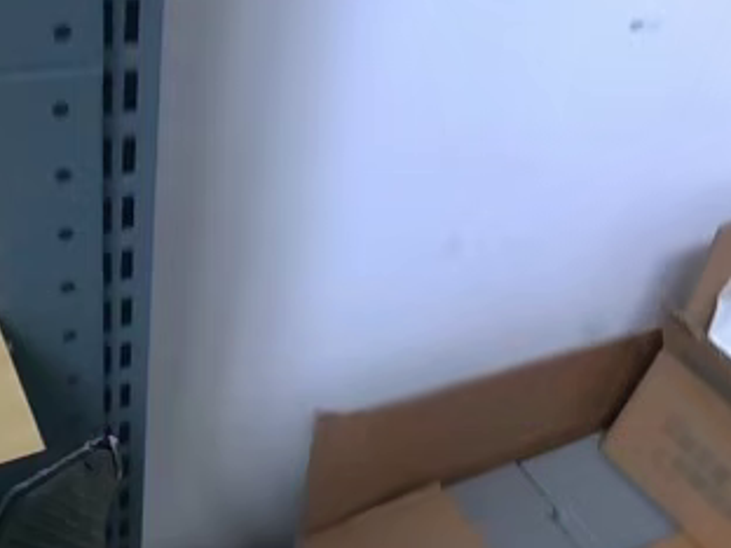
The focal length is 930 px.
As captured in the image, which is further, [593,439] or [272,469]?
[593,439]

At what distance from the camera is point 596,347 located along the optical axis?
94.6 cm

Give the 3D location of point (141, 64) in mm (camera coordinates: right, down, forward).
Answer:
(-90, -84, 384)

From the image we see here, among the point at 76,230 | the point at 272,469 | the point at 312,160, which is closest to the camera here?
the point at 76,230

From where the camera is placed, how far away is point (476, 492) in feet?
3.244

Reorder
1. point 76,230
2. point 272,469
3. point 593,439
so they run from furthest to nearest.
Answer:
point 593,439, point 272,469, point 76,230

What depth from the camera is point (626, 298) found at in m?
0.934

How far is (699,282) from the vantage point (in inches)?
37.15

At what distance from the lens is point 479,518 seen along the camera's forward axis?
3.149ft

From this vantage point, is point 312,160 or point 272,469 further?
point 272,469

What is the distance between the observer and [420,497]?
37.89 inches

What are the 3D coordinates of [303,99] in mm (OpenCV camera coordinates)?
(-38, -106, 584)

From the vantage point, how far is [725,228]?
3.009ft

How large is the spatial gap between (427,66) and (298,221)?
0.134m

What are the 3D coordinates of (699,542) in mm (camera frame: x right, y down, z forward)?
(366, 293, 986)

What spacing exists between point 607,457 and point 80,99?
86.9 centimetres

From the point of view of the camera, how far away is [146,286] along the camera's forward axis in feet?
1.496

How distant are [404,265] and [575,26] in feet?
0.704

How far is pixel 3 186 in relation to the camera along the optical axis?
360mm

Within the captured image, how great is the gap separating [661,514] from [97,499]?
1028 mm

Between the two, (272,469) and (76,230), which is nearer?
(76,230)

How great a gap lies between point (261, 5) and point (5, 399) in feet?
0.873

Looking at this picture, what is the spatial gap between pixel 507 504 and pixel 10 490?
3.131 ft
